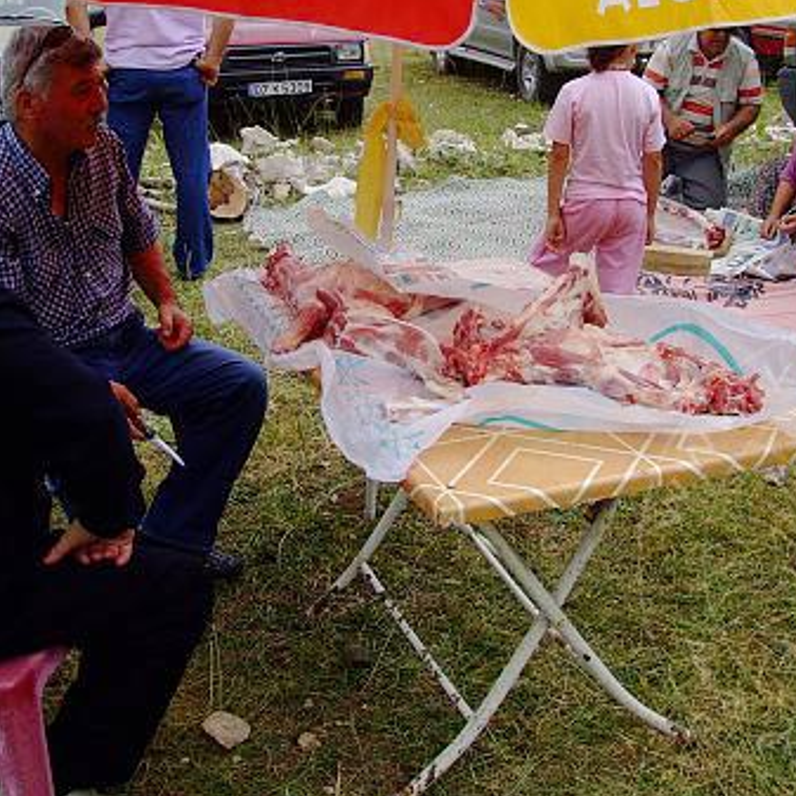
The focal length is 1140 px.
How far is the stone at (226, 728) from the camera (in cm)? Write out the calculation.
Endpoints: (208, 714), (246, 741)
Physical span ~ 11.5 cm
Apparent span = sqrt((246 - 208)**2 + (741 - 714)**2) = 47 px
Depth = focal length * physical span / apparent span = 1140 * 11.5 / 47 = 278.9 cm
